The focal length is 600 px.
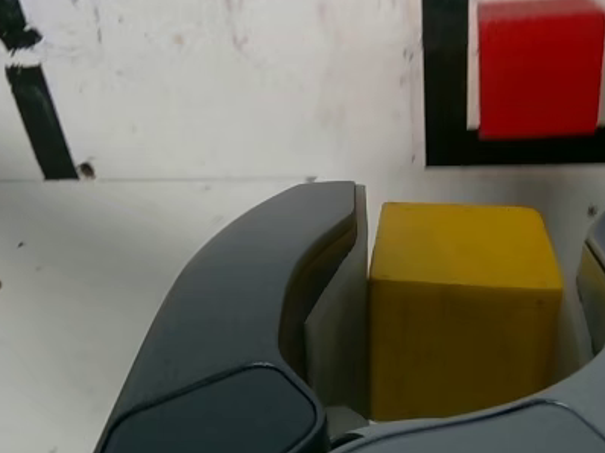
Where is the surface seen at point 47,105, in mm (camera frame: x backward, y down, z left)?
(-291, -56, 119)

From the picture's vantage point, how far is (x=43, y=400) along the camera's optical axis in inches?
15.44

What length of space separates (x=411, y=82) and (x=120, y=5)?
127mm

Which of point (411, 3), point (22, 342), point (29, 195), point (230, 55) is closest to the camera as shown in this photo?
point (411, 3)

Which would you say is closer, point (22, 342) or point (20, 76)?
point (20, 76)

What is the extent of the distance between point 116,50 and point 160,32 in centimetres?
2.3

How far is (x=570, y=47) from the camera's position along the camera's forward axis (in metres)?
0.20

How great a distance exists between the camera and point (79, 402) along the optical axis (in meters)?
0.39

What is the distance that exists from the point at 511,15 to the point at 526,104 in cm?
3.0

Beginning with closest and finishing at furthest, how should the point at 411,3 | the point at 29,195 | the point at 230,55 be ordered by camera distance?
the point at 411,3 < the point at 230,55 < the point at 29,195

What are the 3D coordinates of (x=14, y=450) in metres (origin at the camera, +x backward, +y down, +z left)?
(-0.424, 0.159, 0.204)

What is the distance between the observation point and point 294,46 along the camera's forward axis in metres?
0.25

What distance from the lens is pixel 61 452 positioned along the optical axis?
416 millimetres

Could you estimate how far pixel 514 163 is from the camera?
0.836ft

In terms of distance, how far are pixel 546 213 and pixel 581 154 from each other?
0.100ft

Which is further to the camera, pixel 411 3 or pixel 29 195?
pixel 29 195

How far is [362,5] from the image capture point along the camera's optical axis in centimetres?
24.0

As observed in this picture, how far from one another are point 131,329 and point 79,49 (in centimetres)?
15.6

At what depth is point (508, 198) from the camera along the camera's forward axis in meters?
0.26

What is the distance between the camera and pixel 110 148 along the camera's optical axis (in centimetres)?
29.5

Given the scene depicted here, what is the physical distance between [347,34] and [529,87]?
0.260 ft

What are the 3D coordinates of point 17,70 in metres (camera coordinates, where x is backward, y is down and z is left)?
(-0.286, -0.071, 0.130)
